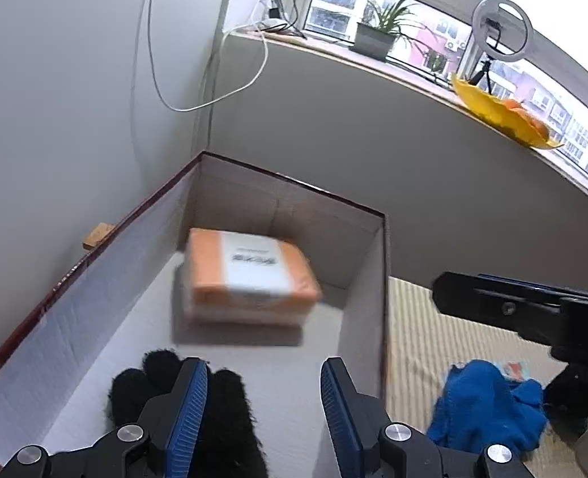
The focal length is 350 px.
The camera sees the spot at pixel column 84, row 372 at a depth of 20.6 cm.
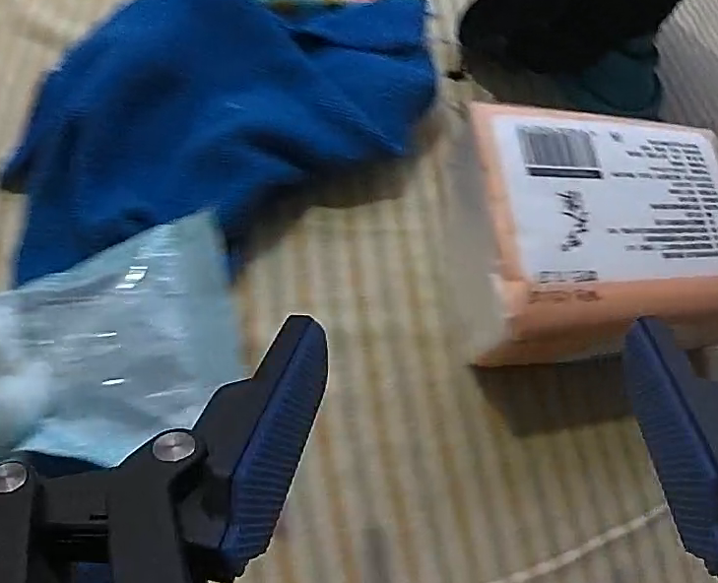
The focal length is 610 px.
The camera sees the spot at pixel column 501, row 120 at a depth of 18.8 cm.
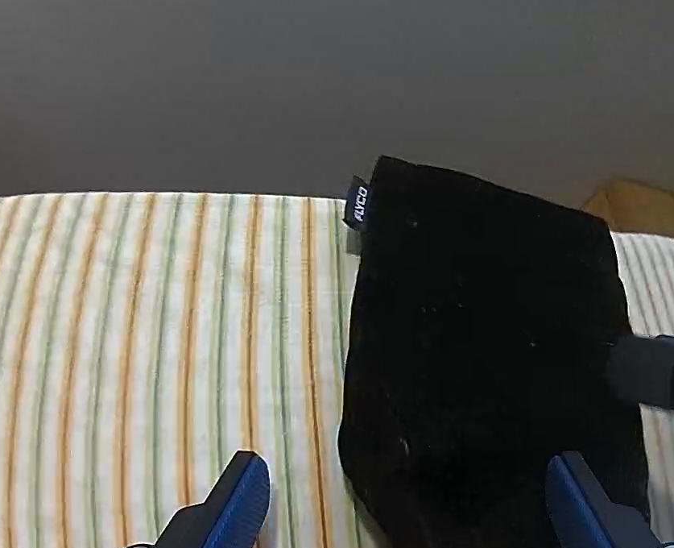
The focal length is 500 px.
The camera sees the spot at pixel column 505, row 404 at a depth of 12.1 cm.
